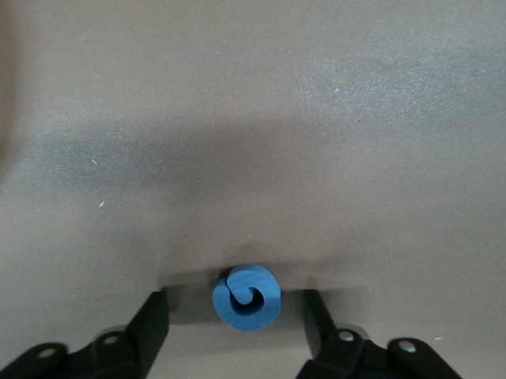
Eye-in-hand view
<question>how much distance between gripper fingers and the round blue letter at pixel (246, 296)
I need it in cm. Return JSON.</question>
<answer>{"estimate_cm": 2}</answer>
